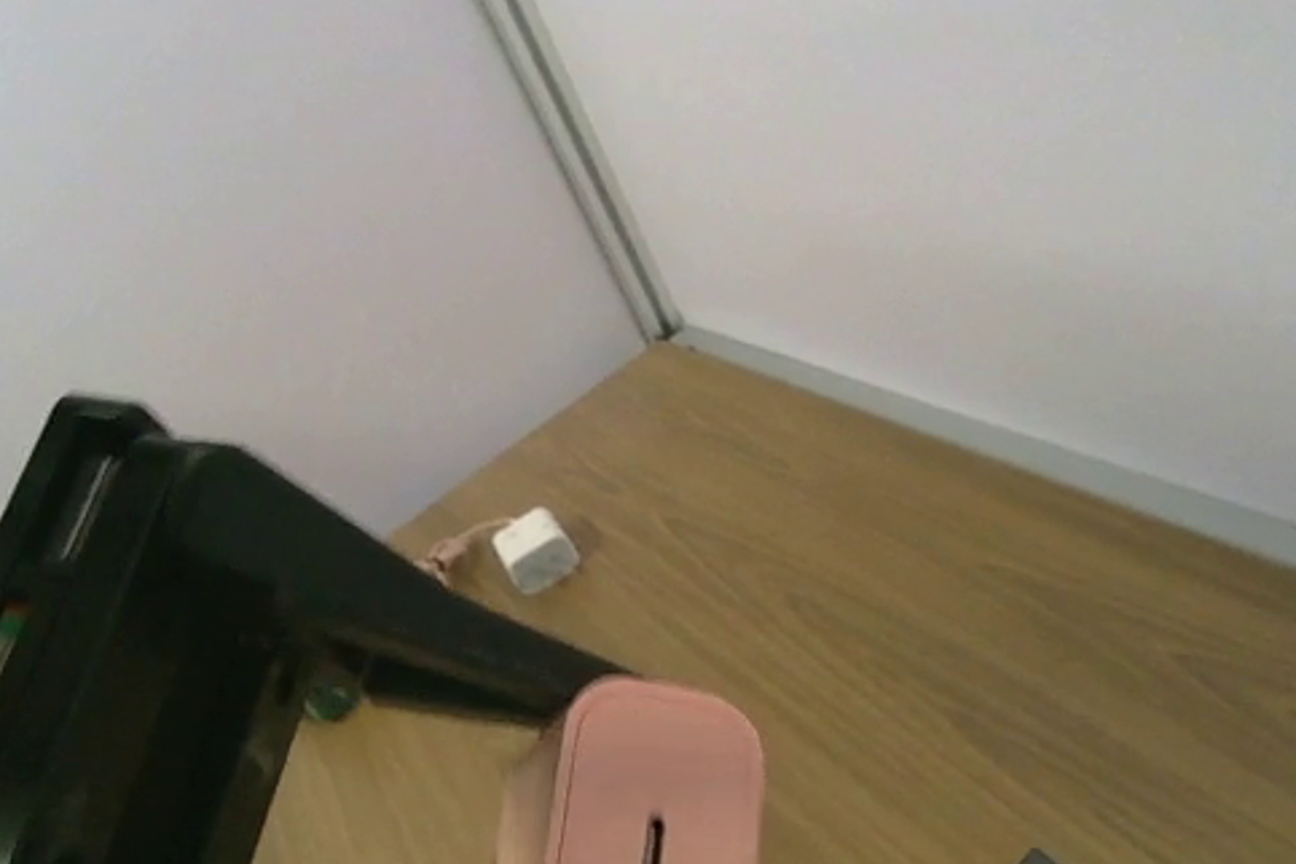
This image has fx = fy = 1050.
Would you mind estimating how wide the plug seen at (535,548) is? Round it. -> approx. 0.04 metres
